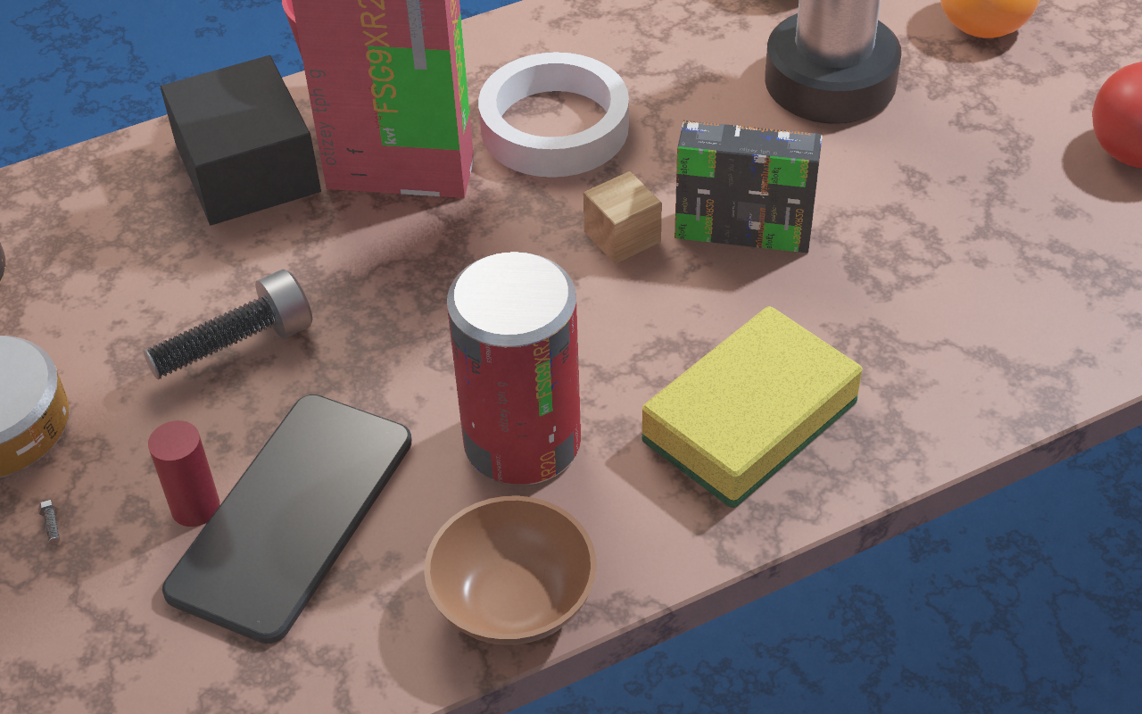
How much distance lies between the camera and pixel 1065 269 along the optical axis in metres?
1.007

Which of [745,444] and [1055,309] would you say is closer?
[745,444]

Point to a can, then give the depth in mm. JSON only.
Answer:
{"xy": [517, 366], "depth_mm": 829}

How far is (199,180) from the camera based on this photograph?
102.2cm

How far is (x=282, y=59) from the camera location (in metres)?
2.138

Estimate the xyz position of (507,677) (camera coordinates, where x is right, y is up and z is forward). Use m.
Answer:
(-0.032, -0.161, 0.828)

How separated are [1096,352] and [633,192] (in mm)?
291

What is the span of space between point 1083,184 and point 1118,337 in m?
0.133

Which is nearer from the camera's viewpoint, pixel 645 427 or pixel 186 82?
pixel 645 427

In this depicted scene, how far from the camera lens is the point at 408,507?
2.952 ft

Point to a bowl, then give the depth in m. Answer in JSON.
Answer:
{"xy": [510, 569], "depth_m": 0.866}

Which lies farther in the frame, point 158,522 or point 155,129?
point 155,129

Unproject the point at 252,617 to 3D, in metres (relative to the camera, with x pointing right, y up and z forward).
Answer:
(-0.164, -0.133, 0.846)

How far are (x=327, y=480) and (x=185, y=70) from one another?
1.352m

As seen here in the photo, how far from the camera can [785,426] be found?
2.925 feet

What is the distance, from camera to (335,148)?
1044mm

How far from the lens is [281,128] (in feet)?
3.397

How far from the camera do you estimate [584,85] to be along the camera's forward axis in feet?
3.678

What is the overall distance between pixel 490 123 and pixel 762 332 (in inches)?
9.96
